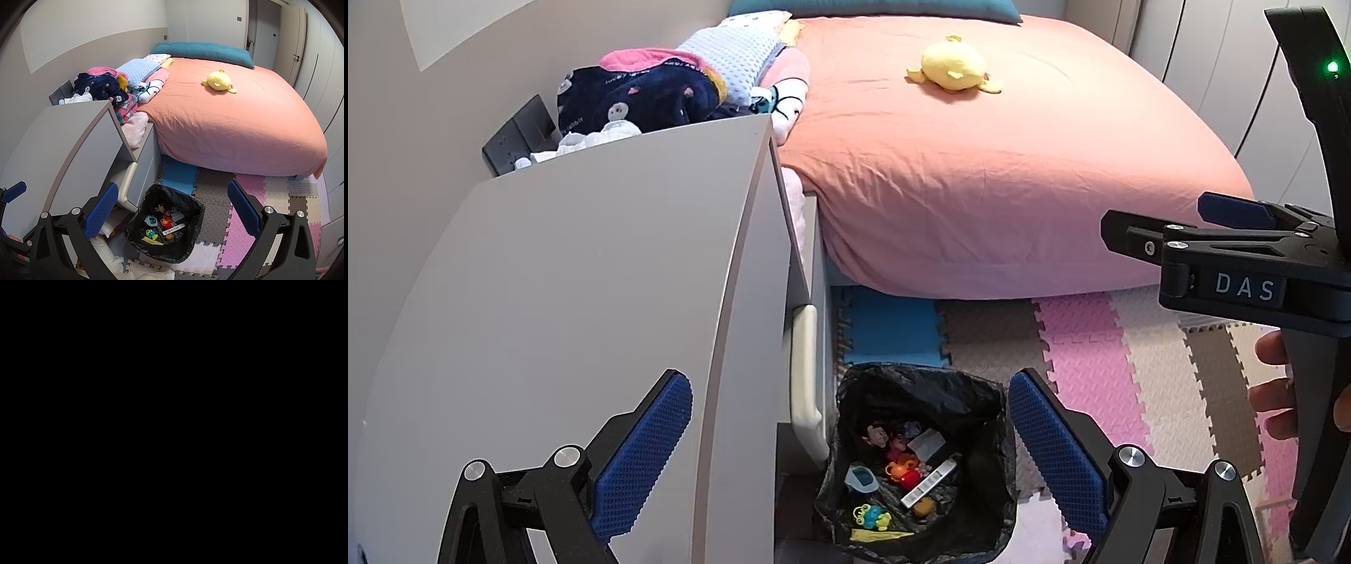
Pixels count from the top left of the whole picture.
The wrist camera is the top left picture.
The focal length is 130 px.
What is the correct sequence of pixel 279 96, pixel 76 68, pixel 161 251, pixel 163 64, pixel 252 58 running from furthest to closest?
pixel 252 58 > pixel 163 64 > pixel 279 96 > pixel 76 68 > pixel 161 251

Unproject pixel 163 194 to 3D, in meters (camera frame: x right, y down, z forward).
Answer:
(-0.046, 0.278, 0.724)

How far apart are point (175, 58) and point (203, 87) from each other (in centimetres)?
95.4

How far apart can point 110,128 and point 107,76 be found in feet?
1.155

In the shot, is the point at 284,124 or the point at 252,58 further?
the point at 252,58

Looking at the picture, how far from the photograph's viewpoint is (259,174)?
2.784 ft

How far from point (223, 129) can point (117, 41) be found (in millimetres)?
1147

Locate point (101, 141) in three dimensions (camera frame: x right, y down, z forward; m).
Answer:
(-0.202, -0.012, 0.342)

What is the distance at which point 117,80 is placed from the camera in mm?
612

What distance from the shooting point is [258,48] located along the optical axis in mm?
2319

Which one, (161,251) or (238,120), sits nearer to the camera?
(161,251)

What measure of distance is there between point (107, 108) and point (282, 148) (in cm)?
94.6

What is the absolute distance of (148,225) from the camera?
703mm

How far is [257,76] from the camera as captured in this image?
111.4 cm

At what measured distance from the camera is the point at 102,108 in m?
0.322

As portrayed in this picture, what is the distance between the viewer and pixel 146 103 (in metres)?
0.770

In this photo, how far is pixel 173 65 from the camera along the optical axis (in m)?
1.265
